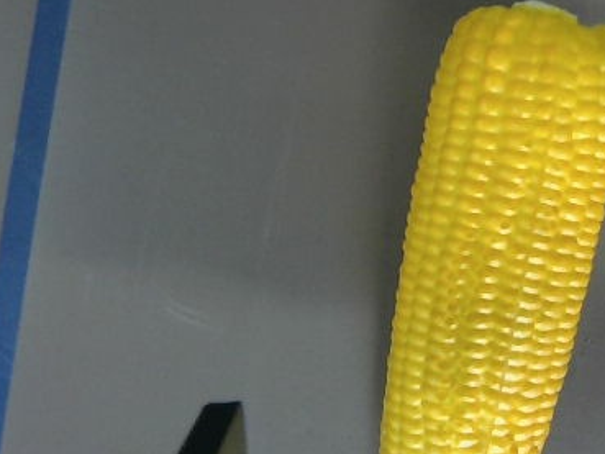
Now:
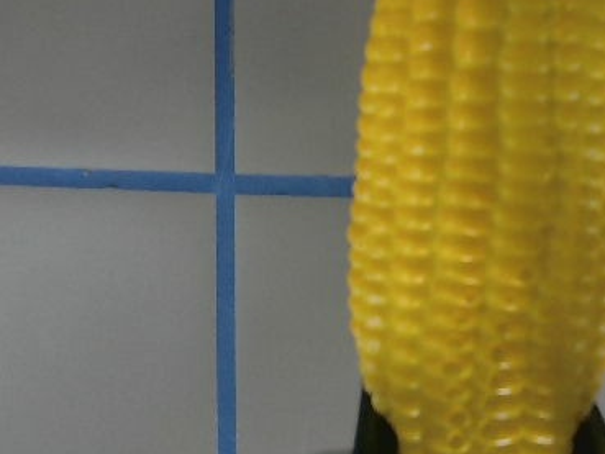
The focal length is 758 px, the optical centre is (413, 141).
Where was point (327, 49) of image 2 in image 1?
out of view
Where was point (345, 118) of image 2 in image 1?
out of view
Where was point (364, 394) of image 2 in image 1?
on the gripper
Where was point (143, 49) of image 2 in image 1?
out of view
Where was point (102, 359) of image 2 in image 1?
out of view
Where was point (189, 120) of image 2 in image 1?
out of view
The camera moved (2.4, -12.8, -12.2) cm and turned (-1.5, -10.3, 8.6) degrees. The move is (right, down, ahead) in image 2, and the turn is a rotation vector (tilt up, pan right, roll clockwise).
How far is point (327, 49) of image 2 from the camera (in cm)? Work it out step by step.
Same point in image 1: out of view, so can't triangulate
Depth by eye ~ 35.1 cm
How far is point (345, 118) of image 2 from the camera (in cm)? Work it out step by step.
Same point in image 1: out of view, so can't triangulate
Depth by eye ~ 35.2 cm
